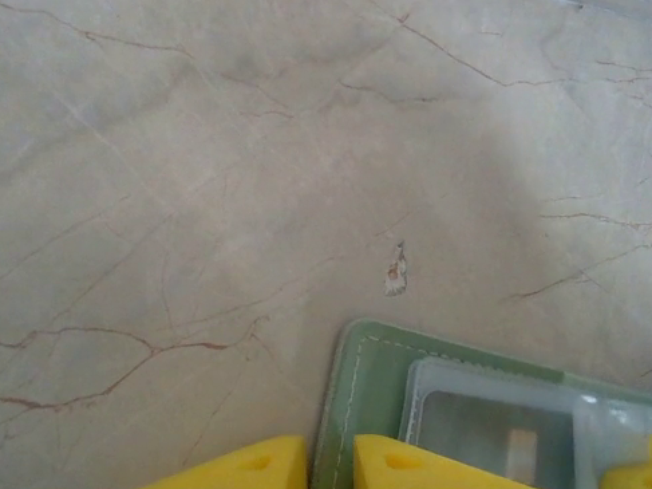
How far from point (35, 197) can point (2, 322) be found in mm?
19

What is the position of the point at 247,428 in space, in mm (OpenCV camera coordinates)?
(-13, 31, 89)

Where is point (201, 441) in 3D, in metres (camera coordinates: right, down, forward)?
(-0.020, 0.032, 0.085)

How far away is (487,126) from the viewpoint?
0.121 meters

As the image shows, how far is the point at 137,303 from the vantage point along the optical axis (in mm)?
82

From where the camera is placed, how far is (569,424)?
11.7cm

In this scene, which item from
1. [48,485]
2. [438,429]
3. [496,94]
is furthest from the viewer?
[496,94]

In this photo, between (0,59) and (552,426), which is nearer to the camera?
(0,59)

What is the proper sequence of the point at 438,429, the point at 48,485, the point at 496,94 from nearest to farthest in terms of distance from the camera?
the point at 48,485, the point at 438,429, the point at 496,94

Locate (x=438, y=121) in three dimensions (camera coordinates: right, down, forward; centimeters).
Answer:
(2.4, -2.6, 11.4)

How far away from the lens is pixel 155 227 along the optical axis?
0.278 feet

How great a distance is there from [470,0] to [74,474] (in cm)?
12.3

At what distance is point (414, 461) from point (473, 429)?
0.034 m

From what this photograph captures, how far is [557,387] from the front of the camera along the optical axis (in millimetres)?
121

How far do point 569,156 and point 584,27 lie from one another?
0.036 m

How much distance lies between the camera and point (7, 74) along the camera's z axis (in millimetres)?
77

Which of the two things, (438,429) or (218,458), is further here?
(438,429)

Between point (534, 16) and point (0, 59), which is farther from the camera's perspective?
point (534, 16)

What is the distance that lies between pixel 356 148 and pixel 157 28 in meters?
0.041

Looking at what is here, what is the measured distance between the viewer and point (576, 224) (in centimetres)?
13.2

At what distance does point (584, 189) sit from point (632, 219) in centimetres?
2.1

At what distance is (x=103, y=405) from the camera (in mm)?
79

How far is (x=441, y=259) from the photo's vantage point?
0.111 metres
